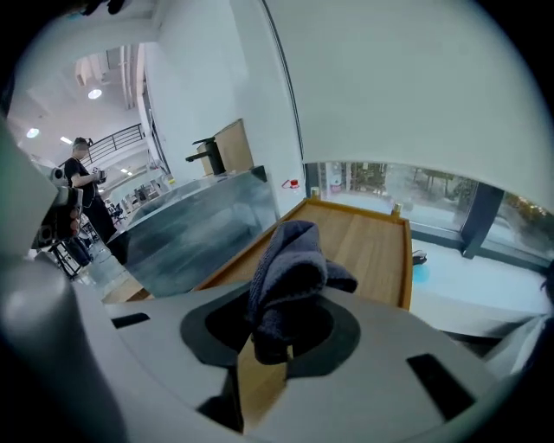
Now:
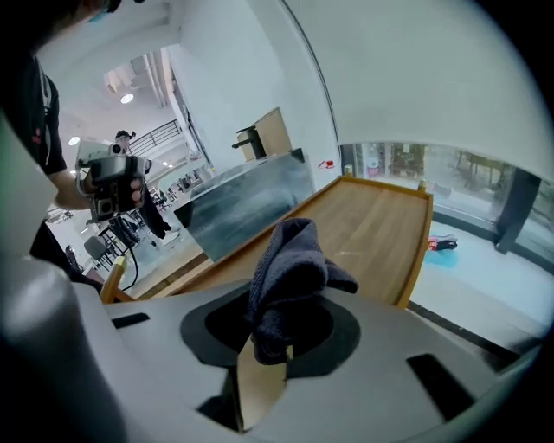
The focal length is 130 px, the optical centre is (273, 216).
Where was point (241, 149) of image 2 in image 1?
[198, 162]
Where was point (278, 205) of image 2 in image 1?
[237, 230]
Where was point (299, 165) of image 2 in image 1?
[260, 185]
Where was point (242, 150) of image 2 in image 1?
[201, 162]
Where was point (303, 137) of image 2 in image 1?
[266, 152]
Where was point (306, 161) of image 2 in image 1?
[269, 180]
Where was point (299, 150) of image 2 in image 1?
[261, 167]
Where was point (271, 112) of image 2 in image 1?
[233, 123]
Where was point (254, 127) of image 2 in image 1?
[213, 139]
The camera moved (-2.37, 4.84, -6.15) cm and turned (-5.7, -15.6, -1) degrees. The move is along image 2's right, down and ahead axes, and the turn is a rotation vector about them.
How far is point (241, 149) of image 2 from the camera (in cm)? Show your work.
Match in image 1: (198, 162)
Lens distortion: too large to triangulate
Depth: about 106.7 cm
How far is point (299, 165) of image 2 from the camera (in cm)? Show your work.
Match in image 1: (260, 185)
Lens distortion: small
Without the rotation = (260, 185) rotated by (5.7, 15.6, 1) degrees = (297, 171)
Disparity in y = 171 - 165 = 6 px, too small to triangulate
Depth: about 50.9 cm
